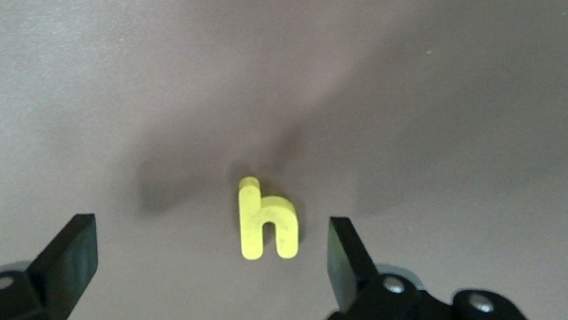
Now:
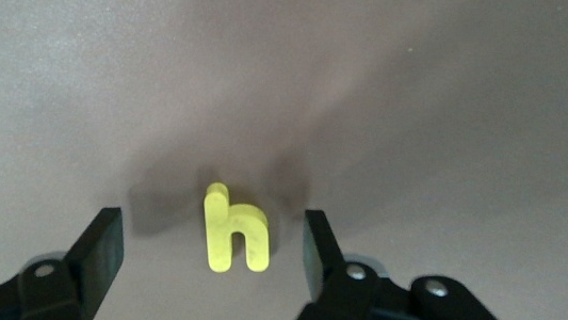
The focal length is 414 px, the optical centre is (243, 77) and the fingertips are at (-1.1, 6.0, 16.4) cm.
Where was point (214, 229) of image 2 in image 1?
[247, 220]
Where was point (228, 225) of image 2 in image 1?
[260, 216]
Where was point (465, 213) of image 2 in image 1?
[480, 192]
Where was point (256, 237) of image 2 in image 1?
[286, 226]
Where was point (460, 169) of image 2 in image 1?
[474, 151]
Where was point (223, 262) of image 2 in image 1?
[255, 251]
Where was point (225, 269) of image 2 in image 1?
[257, 256]
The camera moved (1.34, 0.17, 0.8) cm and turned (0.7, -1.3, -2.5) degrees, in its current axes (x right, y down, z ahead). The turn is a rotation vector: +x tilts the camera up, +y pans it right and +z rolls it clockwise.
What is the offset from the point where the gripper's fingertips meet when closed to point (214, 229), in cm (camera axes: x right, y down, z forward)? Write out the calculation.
Match in image 1: (247, 220)
Lens distortion: small
Corrected for the turn = (247, 220) rotated by (-0.7, 1.3, 2.5) degrees = (250, 226)
Shift in x = 250 − 214 = 36 px
Pixels from centre = 250 − 243 = 7 px
Depth = (focal length × move right − pixels from centre × move ahead) / shift = (414 × 1.34 − 7 × 0.8) / 36 = (554.76 − 5.6) / 36 = 549.16 / 36 = 15.3 cm
Right of the camera = (x − centre x) × depth / focal length = (214 − 243) × 15.3 / 414 = -1.1 cm
Down from the camera = (y − centre y) × depth / focal length = (229 − 77) × 15.3 / 414 = 5.6 cm
From the fingertips = (right, down, depth) − fingertips = (-1.1, 5.6, 15.3) − (-1.1, 6.0, 16.4) = (0.0, -0.4, -1.1) cm
Between the fingers? yes
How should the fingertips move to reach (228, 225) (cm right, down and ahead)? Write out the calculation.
Match in image 1: (260, 216)
Lens distortion: small
Corrected for the turn = (260, 216) rotated by (-0.7, 1.3, 2.5) degrees = (263, 223)
Shift in x = 263 − 228 = 35 px
Pixels from centre = 263 − 243 = 20 px
Depth = (focal length × move right − pixels from centre × move ahead) / shift = (414 × 1.34 − 20 × 0.8) / 35 = (554.76 − 16) / 35 = 538.76 / 35 = 15.4 cm
Right of the camera = (x − centre x) × depth / focal length = (228 − 243) × 15.4 / 414 = -0.6 cm
Down from the camera = (y − centre y) × depth / focal length = (225 − 77) × 15.4 / 414 = 5.5 cm
From the fingertips = (right, down, depth) − fingertips = (-0.6, 5.5, 15.4) − (-1.1, 6.0, 16.4) = (0.5, -0.5, -1.0) cm
Between the fingers? yes
